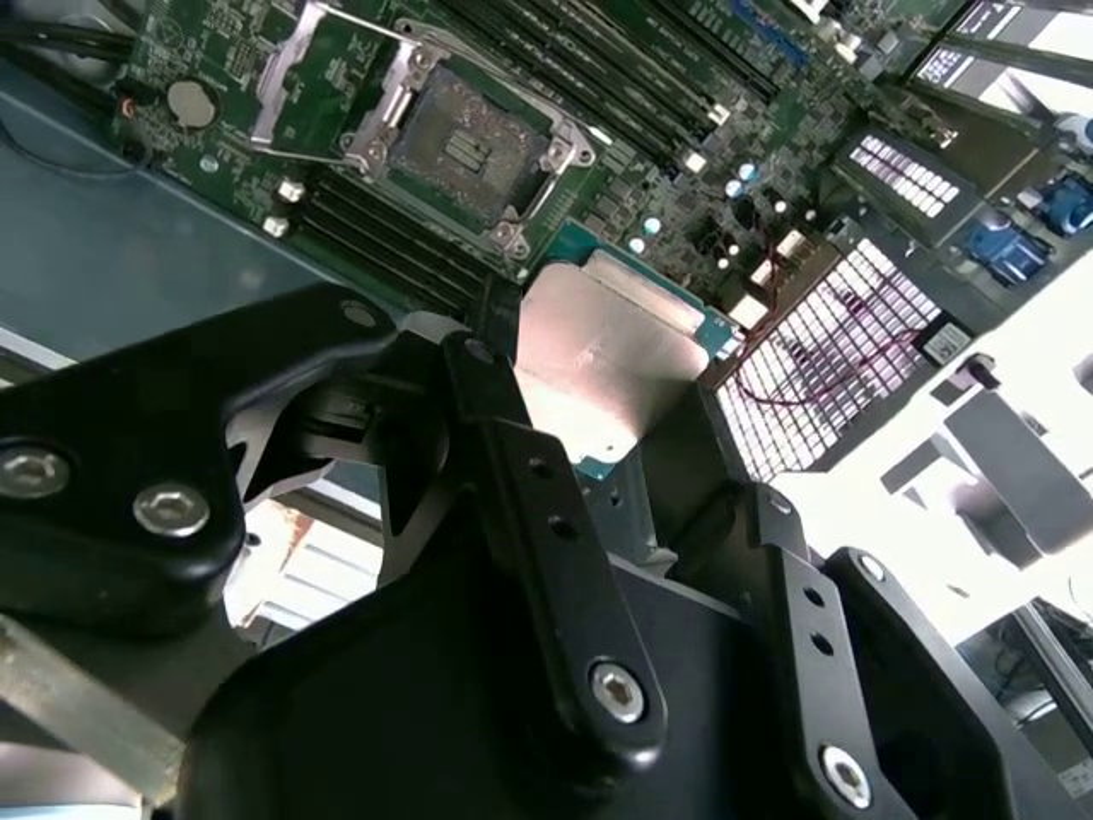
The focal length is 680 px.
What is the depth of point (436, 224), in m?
0.335
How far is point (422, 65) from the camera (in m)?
0.289
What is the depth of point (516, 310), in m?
0.136
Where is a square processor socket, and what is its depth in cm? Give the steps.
Pixel: (465, 152)
Edge pixels: (408, 118), (526, 190)
Apparent span = √((526 - 408)² + (190 - 118)²) = 138 px
Actual span ≈ 6.2 cm
Distance from the camera = focal length · actual span / apparent span = 680 · 6.2 / 138 = 30.6 cm
